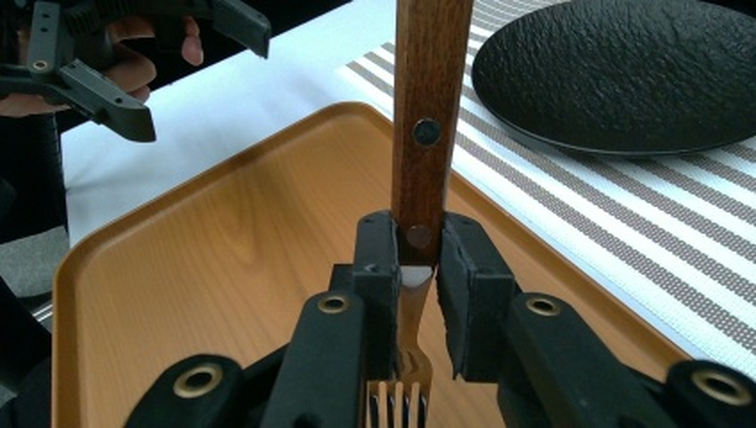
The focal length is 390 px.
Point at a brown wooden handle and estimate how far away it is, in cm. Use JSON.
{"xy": [432, 20], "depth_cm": 7.2}
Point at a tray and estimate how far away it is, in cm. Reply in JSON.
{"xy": [189, 280], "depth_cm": 25.9}
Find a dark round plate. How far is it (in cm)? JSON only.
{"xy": [610, 75], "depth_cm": 30.1}
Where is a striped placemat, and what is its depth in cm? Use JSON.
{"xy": [646, 220], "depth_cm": 22.5}
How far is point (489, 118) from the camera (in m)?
0.31
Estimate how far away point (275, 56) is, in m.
0.45
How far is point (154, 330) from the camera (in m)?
0.24
